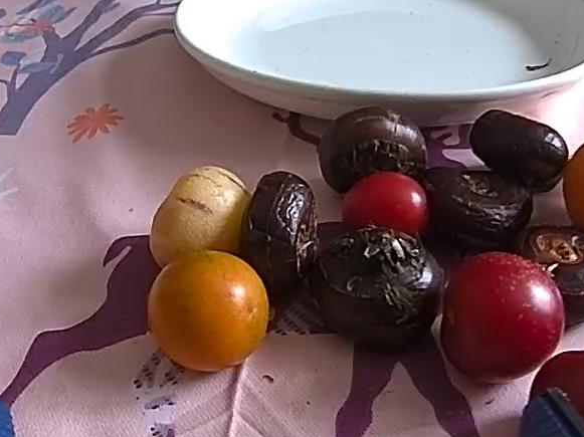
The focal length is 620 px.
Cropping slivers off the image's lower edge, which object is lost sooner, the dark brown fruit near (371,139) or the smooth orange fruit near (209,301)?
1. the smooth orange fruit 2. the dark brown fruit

1. the smooth orange fruit

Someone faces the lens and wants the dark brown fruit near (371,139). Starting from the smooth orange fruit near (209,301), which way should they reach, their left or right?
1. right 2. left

2. left

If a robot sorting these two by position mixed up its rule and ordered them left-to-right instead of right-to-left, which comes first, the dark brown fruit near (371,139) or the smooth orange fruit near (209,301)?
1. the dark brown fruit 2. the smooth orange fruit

2. the smooth orange fruit

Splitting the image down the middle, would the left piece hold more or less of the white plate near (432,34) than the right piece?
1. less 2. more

1. less

